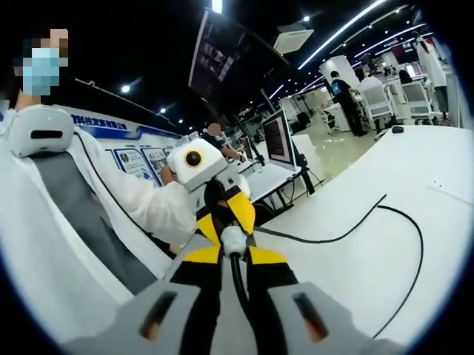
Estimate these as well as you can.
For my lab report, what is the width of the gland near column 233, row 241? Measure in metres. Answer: Maybe 0.021 metres.
